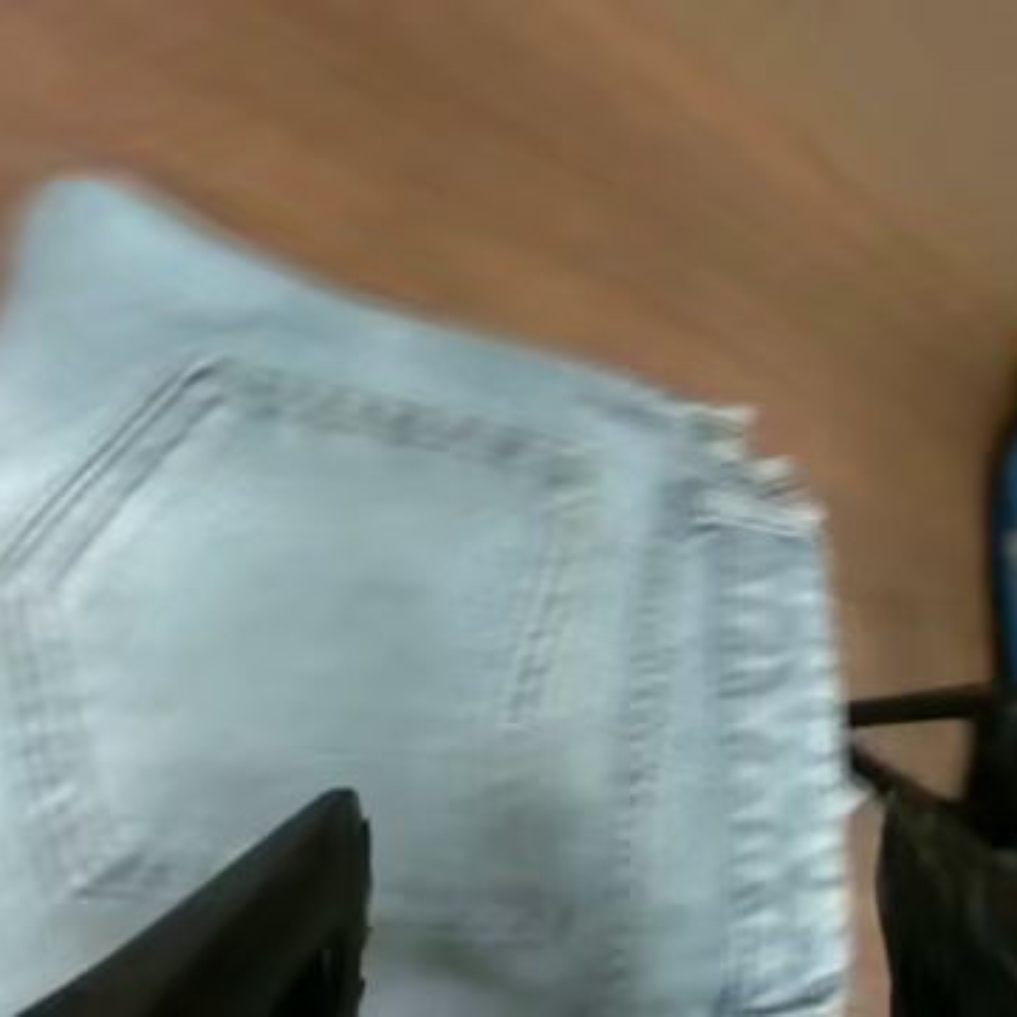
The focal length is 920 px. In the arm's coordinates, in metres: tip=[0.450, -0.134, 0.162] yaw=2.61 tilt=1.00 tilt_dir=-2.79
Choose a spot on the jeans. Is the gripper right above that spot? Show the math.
Jeans: pixel (337, 549)
Going straight down, the gripper lands at: (116, 782)
Gap right in the image: about 0.049 m
Gap up in the image: about 0.064 m
Image right, in the arm's axes = (cos(yaw), sin(yaw)) = (cos(2.61), sin(2.61)) = (-0.862, 0.507)
Image up, in the arm's axes = (-sin(yaw), cos(yaw)) = (-0.507, -0.862)
Move = gap right * image right + gap up * image up = 0.049 * (-0.862, 0.507) + 0.064 * (-0.507, -0.862) = (-0.075, -0.030) m
Goal = tip + move = (0.450, -0.134) + (-0.075, -0.030) = (0.375, -0.164) m
Distance to move = sqrt((-0.075)^2 + (-0.030)^2) = 0.081 m
Lined up (within 0.02 m)? 0.081 >= 0.02, so no
